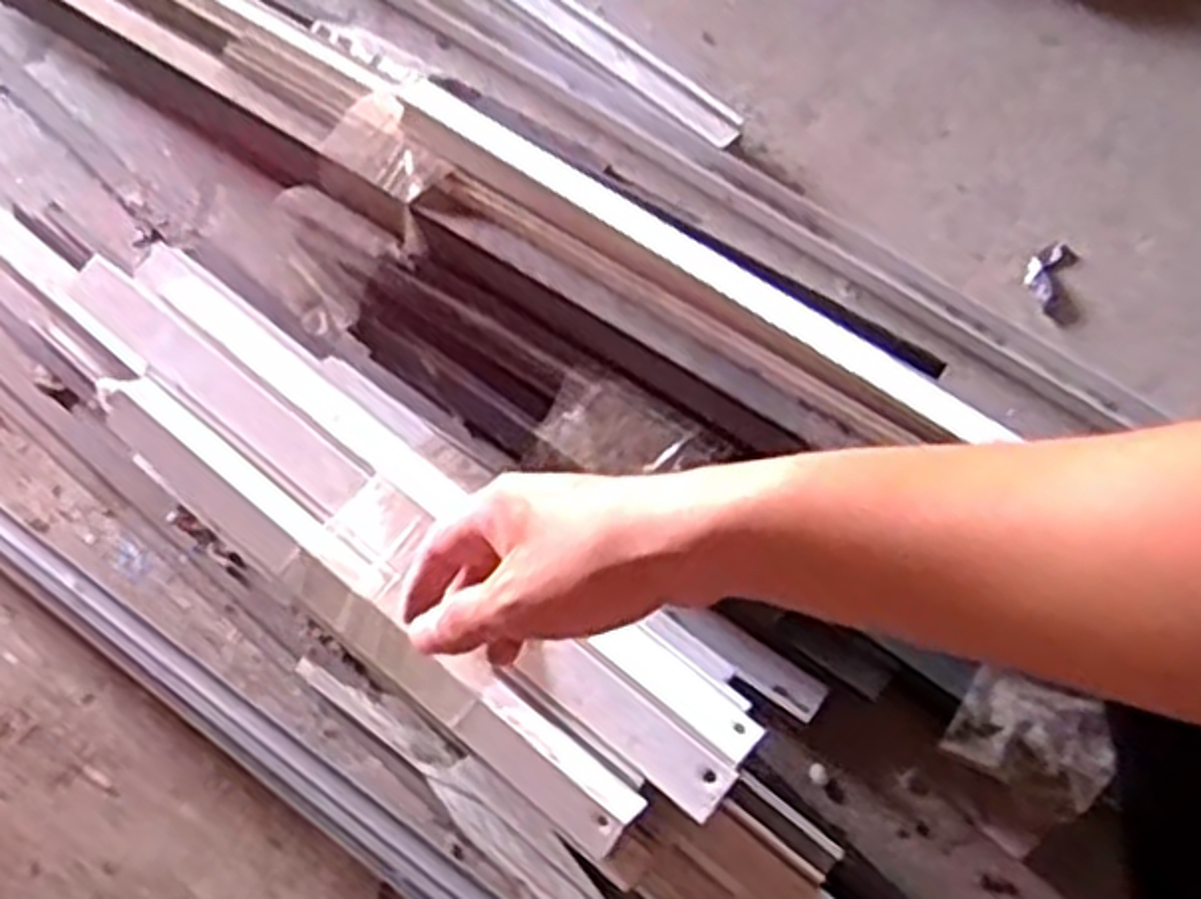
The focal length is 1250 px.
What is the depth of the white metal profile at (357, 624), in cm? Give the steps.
Endpoints: (107, 381), (624, 829)
True size ≈ 35.1 cm
Apparent size = √((624 − 107)² + (829 − 381)²) = 684 px
Distance from the camera = focal length × true size ÷ apparent size = 1250 × 35.1 ÷ 684 = 64.1 cm
